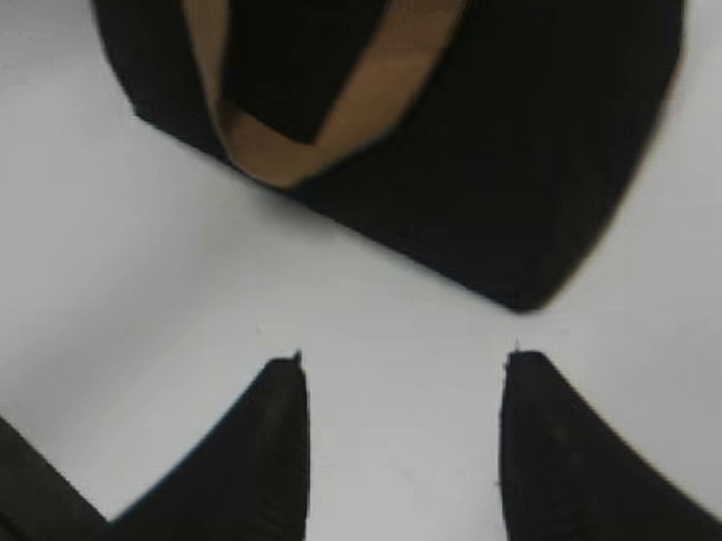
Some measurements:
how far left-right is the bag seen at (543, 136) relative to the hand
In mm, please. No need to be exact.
55 mm to the right

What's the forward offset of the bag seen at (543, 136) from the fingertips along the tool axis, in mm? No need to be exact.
196 mm

